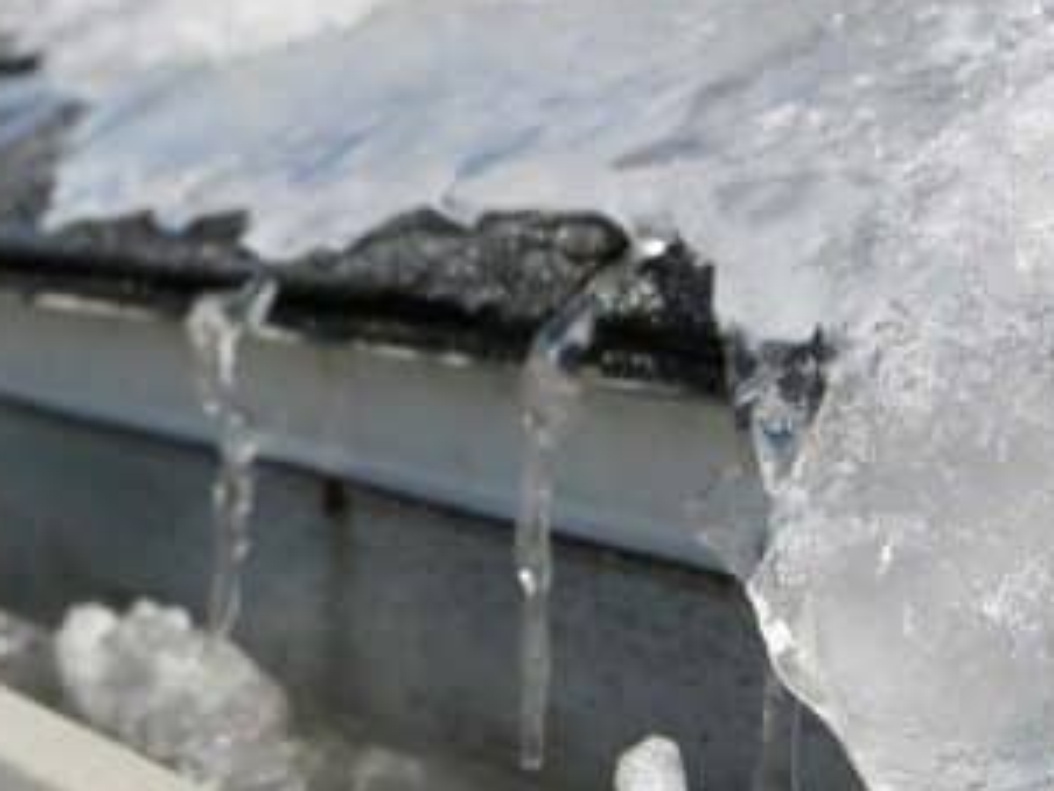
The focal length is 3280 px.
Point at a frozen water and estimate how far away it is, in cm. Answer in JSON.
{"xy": [779, 729], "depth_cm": 67.9}
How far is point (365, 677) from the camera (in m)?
0.826
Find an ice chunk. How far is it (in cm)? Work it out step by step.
Location: (183, 701)
Edge pixels: (64, 621), (302, 782)
Span in the image = sqrt((302 - 64)**2 + (782 - 621)**2) = 287 px
Actual span ~ 7.3 cm
Distance from the camera = focal length * actual span / span in the image = 3280 * 7.3 / 287 = 83.4 cm
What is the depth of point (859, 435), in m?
0.603
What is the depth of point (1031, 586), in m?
0.586
